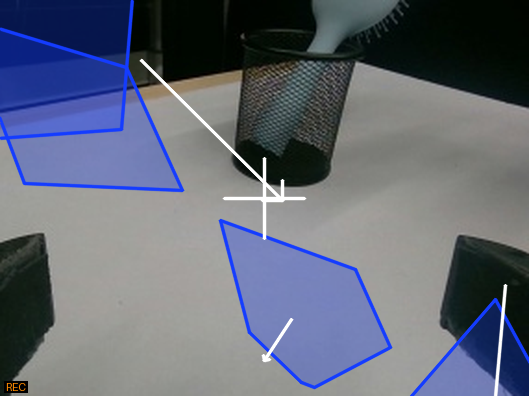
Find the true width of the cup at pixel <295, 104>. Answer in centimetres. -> Around 7.4 cm
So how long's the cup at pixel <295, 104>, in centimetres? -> Around 12.6 cm
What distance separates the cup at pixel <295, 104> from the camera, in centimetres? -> Around 27.9 cm
